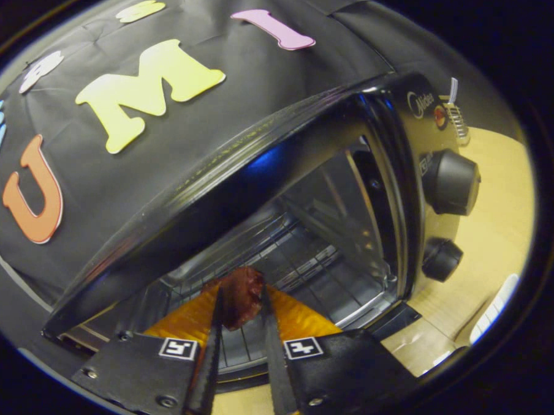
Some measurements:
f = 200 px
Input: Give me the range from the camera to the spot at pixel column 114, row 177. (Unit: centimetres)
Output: 33.1 cm
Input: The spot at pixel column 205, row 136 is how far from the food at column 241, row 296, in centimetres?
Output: 39.4 cm
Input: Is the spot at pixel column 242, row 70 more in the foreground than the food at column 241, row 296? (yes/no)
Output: no
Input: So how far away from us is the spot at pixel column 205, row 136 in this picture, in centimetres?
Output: 39.1 cm
